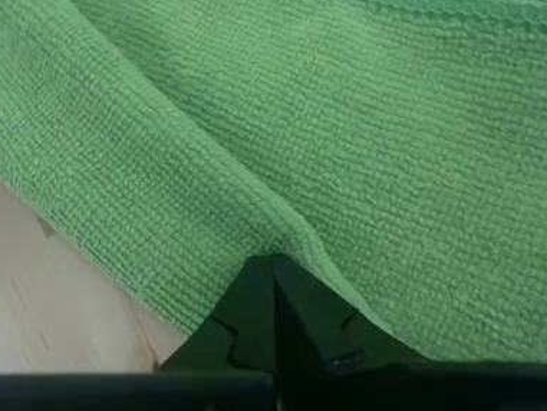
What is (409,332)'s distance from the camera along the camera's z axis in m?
0.110

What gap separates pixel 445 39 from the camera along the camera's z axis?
12.4 cm

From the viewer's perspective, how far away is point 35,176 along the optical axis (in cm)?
11.5

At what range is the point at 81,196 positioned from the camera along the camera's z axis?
0.371ft

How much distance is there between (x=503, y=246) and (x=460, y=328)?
0.068ft

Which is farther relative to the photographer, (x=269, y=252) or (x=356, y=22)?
(x=356, y=22)

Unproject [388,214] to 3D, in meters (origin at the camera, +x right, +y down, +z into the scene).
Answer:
(0.027, 0.002, 0.114)

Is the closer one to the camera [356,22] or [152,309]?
[152,309]

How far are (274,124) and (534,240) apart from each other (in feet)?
0.214

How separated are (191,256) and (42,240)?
0.052m

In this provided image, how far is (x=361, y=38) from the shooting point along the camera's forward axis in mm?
128

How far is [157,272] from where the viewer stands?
0.108 meters

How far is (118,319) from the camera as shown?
11.9 centimetres

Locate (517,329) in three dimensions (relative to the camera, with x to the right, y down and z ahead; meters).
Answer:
(0.052, 0.027, 0.107)

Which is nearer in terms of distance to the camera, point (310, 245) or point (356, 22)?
point (310, 245)

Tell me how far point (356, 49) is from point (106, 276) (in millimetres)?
90

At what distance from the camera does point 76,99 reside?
11.4 centimetres

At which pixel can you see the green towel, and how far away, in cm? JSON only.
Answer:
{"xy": [388, 135], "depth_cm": 11.9}
